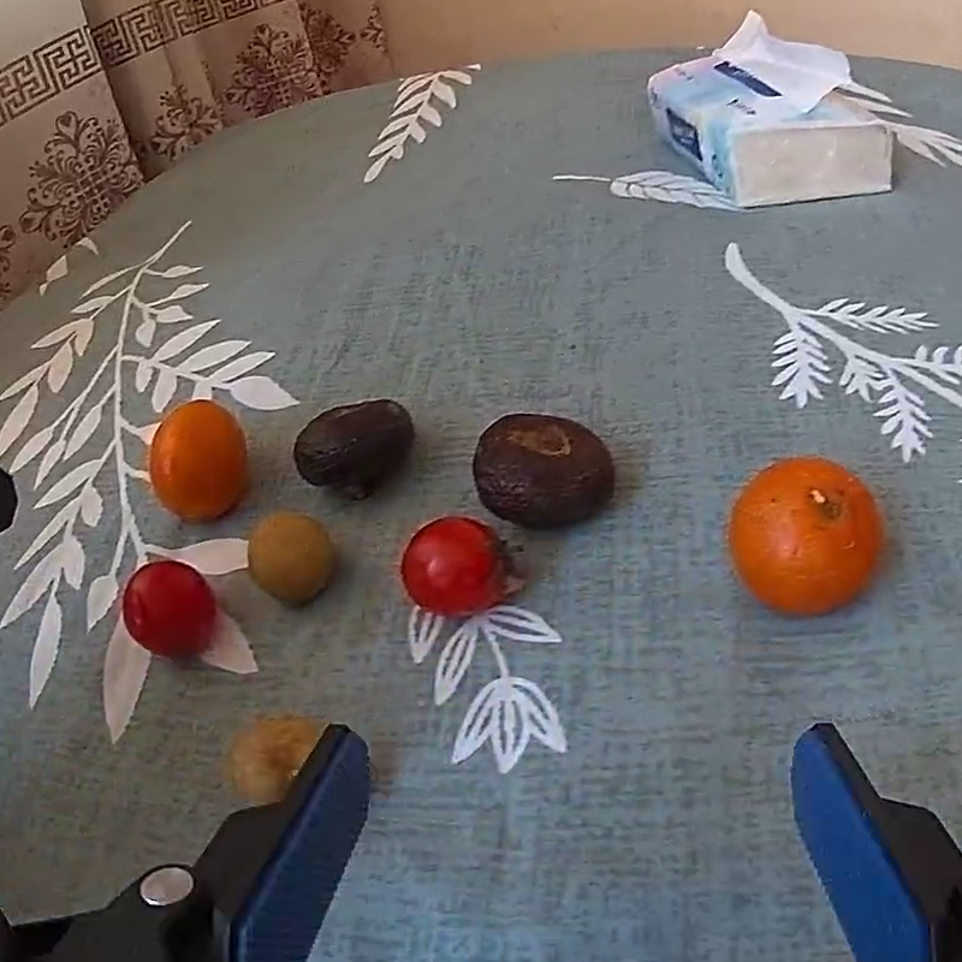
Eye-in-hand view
From the image, the width of the orange seen at [806, 523] is estimated at 1.5 in.
